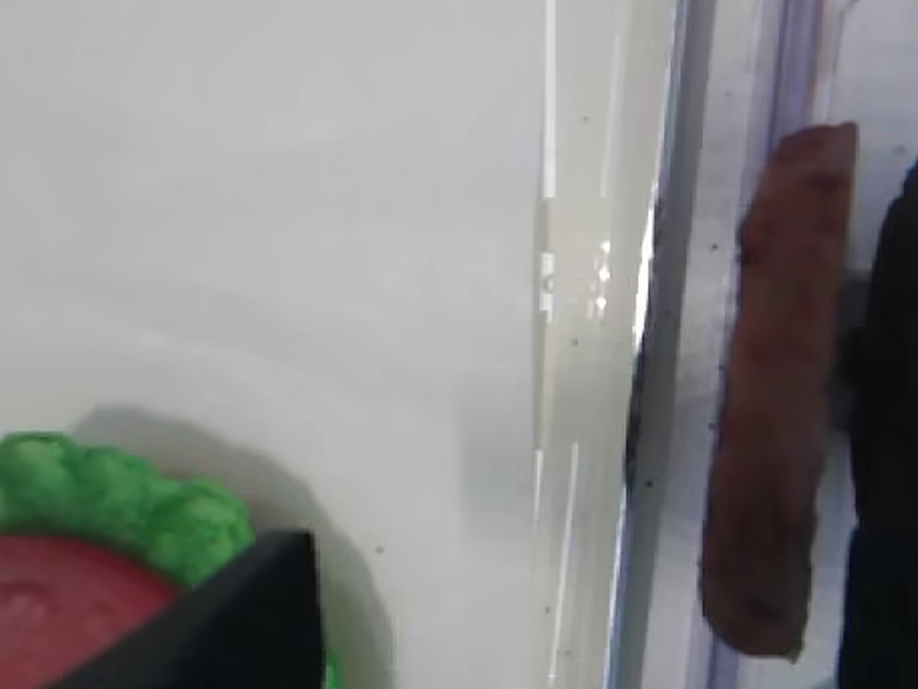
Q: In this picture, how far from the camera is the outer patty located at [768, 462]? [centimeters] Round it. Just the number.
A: 13
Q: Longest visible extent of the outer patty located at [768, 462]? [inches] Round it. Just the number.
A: 3
